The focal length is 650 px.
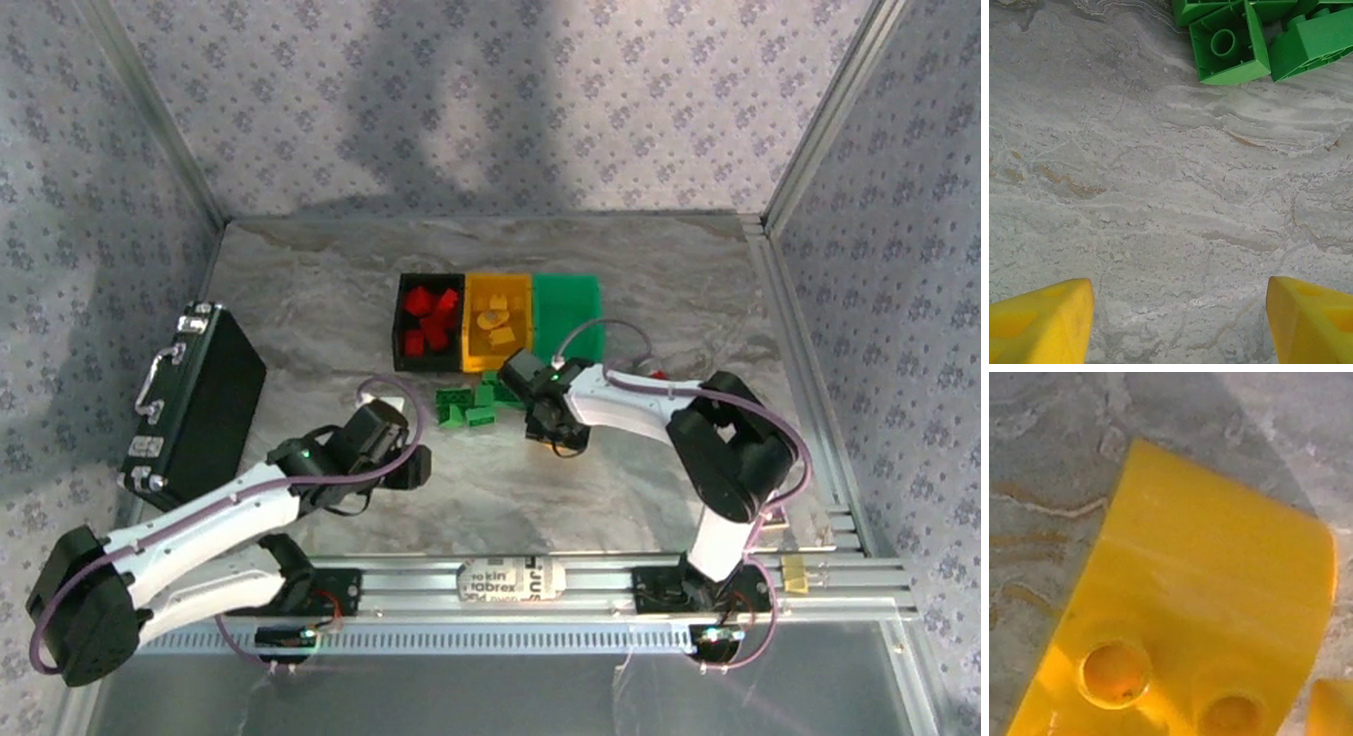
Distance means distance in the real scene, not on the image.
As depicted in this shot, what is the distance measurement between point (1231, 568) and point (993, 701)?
0.155ft

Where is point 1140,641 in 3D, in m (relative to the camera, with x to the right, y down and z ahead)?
(-0.004, 0.011, 0.082)

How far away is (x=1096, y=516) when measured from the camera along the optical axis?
0.097m

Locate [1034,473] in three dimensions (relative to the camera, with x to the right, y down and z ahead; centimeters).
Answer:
(-2.0, -1.2, 9.4)

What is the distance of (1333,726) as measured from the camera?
9.3 cm

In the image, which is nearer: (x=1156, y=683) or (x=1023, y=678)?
(x=1156, y=683)

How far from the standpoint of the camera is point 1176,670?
3.30 inches

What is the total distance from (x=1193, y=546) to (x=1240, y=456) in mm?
20

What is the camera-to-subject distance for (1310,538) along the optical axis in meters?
0.093

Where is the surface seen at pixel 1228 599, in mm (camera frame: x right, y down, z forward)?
(7, 5, 83)

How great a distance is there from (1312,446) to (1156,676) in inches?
1.58

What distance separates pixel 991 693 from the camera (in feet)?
0.345

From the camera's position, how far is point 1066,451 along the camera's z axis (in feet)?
0.308

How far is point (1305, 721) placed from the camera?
0.109 meters

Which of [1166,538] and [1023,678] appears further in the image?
[1023,678]

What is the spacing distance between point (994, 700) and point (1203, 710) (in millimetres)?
39

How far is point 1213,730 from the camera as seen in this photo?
0.086 m

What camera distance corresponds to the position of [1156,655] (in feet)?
0.273
